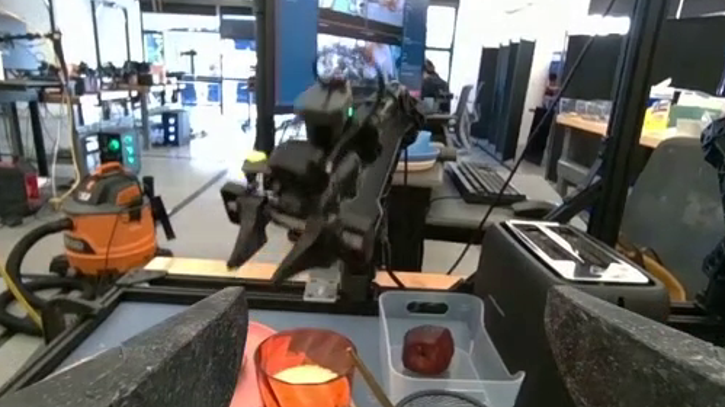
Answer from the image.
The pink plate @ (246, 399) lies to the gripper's left.
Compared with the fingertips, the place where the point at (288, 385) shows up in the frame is lower.
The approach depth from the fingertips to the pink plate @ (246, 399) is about 29.7 centimeters.
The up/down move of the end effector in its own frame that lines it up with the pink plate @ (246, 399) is 27.2 centimeters down.
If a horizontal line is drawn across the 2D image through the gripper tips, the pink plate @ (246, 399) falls below it.
